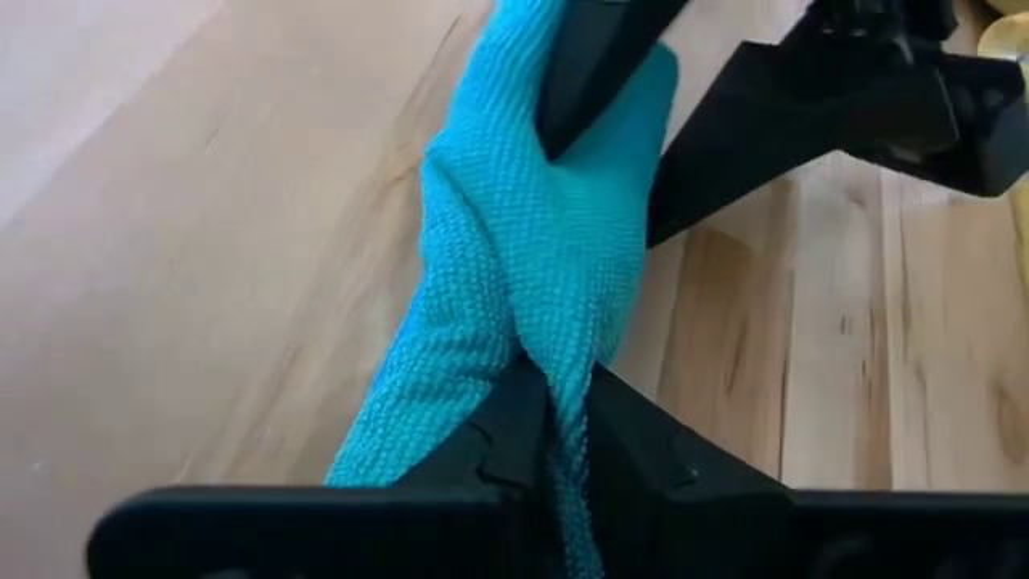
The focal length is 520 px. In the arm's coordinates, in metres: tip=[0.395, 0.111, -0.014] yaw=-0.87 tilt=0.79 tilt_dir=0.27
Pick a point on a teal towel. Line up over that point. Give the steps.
Teal towel: pixel (531, 274)
Going straight down, the gripper lands at: (549, 391)
Offset right in the image ≈ -0.010 m
Offset up in the image ≈ 0.022 m
Image right, in the arm's axes = (cos(yaw), sin(yaw)) = (cos(-0.87), sin(-0.87)) = (0.645, -0.764)
Image up, in the arm's axes = (-sin(yaw), cos(yaw)) = (0.764, 0.645)
Move = offset right · image right + offset up · image up = -0.010 · (0.645, -0.764) + 0.022 · (0.764, 0.645) = (0.010, 0.022) m
New position = tip + move = (0.395, 0.111) + (0.010, 0.022) = (0.405, 0.133) m
Distance to move = √(0.010² + 0.022²) = 0.024 m
Lined up before moving (within 0.02 m)? 0.024 ≥ 0.02, so no
